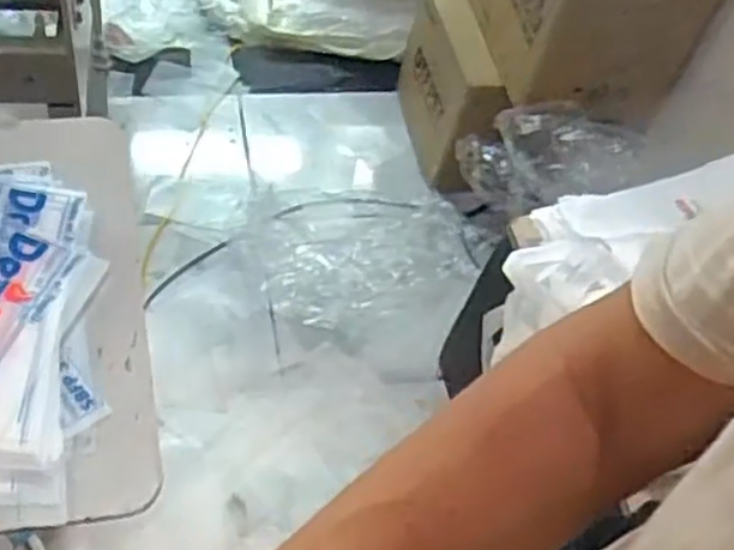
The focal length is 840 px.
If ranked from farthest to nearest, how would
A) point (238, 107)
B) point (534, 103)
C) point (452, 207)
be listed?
1. point (238, 107)
2. point (452, 207)
3. point (534, 103)

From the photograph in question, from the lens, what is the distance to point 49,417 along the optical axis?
23.51 inches

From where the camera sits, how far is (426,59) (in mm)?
1747

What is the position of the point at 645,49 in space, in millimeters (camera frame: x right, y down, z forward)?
(441, -364, 1414)

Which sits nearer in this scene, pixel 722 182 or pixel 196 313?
pixel 722 182

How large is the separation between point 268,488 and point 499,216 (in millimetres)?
684

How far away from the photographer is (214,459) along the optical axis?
1364 millimetres

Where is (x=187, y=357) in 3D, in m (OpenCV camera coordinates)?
(-0.316, 0.146, 1.466)

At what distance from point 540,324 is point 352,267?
574 mm

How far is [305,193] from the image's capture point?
65.49 inches

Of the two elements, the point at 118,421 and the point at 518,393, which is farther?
the point at 118,421

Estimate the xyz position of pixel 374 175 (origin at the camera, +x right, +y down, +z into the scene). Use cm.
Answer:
(1.3, -20.5, 174.4)

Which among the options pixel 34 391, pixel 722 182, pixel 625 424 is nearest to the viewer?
pixel 625 424

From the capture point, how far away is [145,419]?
62.6 cm

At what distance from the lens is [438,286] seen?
1.633 metres

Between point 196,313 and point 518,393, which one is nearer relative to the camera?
point 518,393

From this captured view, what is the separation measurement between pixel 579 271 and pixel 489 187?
0.541m

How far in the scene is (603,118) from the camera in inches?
58.49

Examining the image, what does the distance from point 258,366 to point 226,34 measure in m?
0.871

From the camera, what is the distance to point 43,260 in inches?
25.72

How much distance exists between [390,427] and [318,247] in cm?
34.9

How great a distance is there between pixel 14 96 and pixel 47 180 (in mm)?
250

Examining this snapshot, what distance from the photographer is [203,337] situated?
4.904 ft
